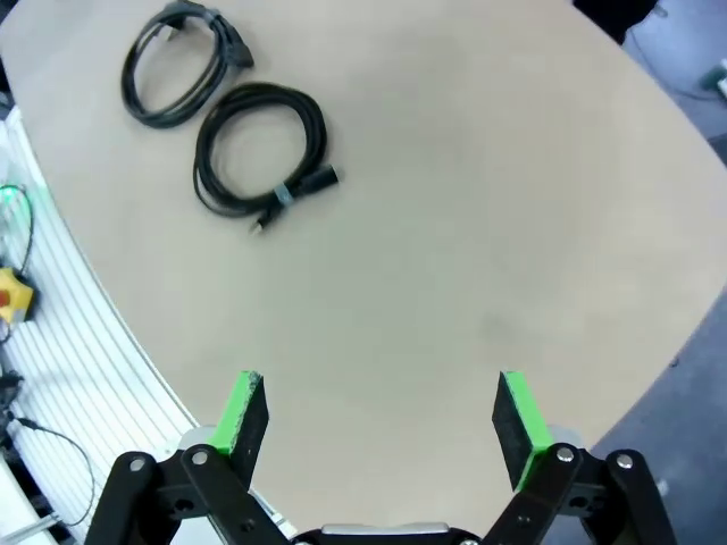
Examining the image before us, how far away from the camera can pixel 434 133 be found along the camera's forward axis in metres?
0.358

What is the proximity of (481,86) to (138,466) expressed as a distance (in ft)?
1.288

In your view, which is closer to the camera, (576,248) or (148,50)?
(576,248)

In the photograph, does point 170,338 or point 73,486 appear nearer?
point 170,338

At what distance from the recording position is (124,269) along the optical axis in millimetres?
396

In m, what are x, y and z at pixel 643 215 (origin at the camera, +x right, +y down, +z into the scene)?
(0.269, -0.062, 0.329)

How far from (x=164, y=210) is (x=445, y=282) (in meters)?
0.293

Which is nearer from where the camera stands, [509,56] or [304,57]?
[509,56]

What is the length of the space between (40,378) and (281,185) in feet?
2.093

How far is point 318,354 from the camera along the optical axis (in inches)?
14.31

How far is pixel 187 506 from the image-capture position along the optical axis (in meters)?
0.089

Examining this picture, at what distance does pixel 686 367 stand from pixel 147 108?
162.6 cm

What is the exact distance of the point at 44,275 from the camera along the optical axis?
23.08 inches

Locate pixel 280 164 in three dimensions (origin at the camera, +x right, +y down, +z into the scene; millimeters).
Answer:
(-80, -110, 376)

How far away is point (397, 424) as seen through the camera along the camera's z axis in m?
0.352

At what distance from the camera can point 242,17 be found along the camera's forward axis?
390mm

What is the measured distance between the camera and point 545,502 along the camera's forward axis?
0.075 metres
